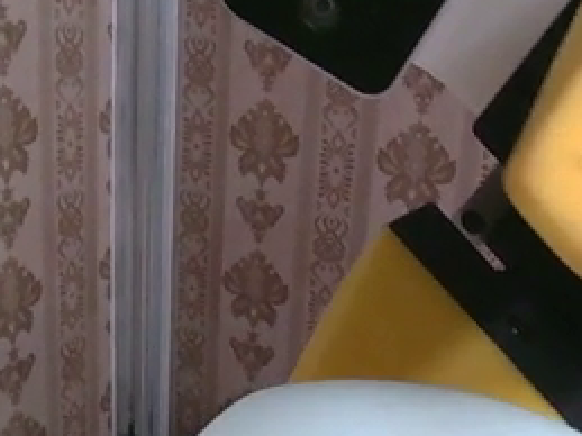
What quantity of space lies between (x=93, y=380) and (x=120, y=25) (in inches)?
12.81

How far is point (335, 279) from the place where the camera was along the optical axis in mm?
770

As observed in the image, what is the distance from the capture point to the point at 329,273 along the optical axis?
772mm

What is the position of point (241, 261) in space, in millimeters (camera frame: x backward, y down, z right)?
(-814, 41, -44)

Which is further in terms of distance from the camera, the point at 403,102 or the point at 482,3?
the point at 403,102

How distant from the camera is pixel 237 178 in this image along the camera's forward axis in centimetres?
80.1

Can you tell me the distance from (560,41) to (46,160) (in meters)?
0.638

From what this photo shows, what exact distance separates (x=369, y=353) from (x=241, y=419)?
80 millimetres

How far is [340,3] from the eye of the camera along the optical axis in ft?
0.578

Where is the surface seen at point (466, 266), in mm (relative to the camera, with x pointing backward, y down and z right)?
(-173, 10, 35)

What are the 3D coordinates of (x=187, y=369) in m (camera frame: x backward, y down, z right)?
(-0.868, 0.150, -0.101)

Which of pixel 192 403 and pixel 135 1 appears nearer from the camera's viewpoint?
pixel 135 1

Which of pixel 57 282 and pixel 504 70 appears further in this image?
pixel 57 282

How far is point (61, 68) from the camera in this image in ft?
2.449

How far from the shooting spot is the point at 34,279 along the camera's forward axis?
0.754 m

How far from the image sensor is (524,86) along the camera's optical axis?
6.44 inches

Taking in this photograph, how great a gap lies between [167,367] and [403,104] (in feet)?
1.177

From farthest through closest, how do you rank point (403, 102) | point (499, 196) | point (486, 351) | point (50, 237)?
point (50, 237), point (403, 102), point (499, 196), point (486, 351)

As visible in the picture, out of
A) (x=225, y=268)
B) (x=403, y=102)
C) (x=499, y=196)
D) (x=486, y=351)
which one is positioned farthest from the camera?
(x=225, y=268)

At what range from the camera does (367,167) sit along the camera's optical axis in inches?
29.06

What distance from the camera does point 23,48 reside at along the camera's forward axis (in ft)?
2.319

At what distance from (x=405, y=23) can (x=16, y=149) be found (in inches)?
23.29
